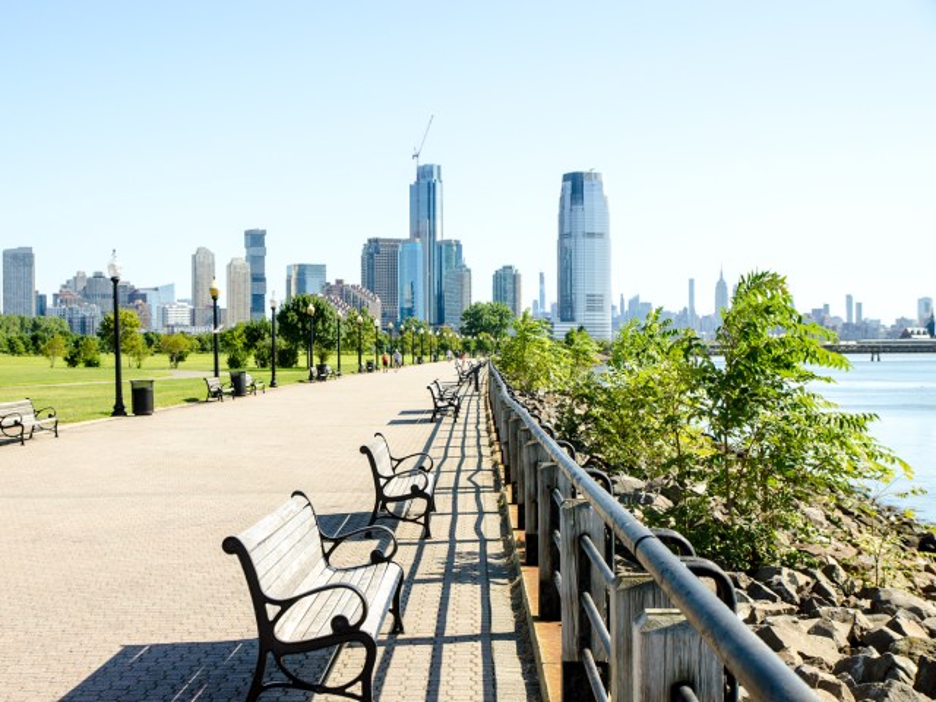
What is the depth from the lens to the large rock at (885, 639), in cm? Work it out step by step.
Edge pixels: (866, 631), (896, 649)
Real span across the line of sight ≈ 26.3 cm
Span in the image = √((896 − 866)² + (649 − 631)²) = 35 px
Focal length ≈ 840 px
Distance from the camera = focal length × real span ÷ span in the image = 840 × 26.3 ÷ 35 = 631.2 cm
